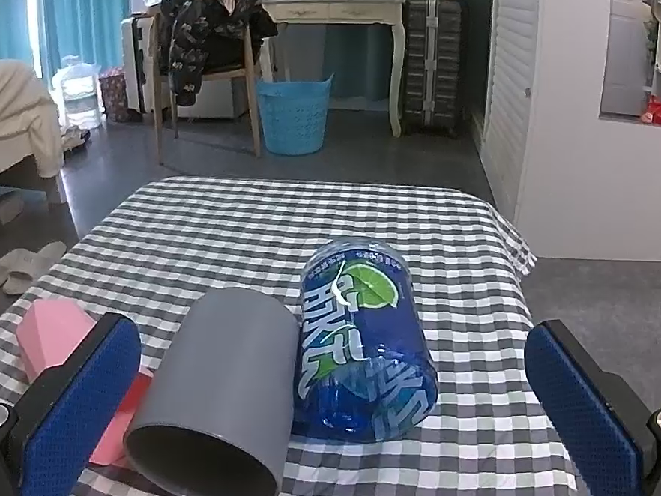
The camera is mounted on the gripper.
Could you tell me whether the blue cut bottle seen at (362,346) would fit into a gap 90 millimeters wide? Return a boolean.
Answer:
true
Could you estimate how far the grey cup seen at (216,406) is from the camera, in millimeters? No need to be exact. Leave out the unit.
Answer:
163
